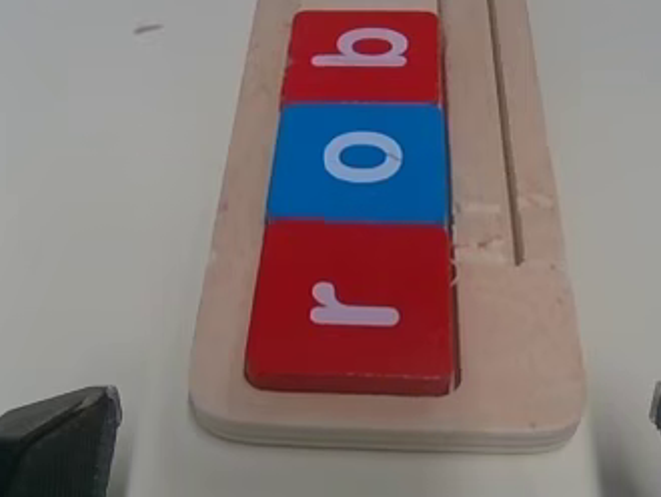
What's the range from the camera to pixel (325, 321)? [inches] Digits only.

4.6

Tell me the distance from the viewpoint to pixel (509, 261). [inches] Digits only.

5.1

Tell me if pixel (241, 17) is beyond 5.3 in from the camera. Answer yes or no.

yes

Depth reading at pixel (273, 465)? [inches] Digits only.

4.5

